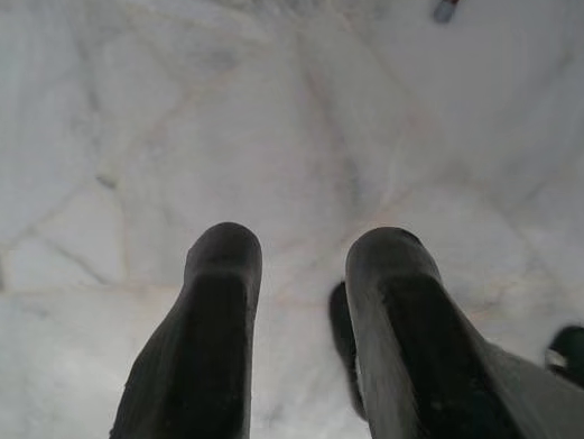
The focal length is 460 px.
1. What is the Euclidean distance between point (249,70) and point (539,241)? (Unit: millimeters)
I'd say 461 mm.
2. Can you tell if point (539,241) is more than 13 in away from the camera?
Yep.
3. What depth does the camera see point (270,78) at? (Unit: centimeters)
About 64.0 cm.
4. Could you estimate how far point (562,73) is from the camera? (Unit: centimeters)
Point (562,73) sits about 63.4 cm away.
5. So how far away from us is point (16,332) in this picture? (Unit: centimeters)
Somewhere near 62.7 cm.
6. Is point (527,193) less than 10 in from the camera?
Nope.
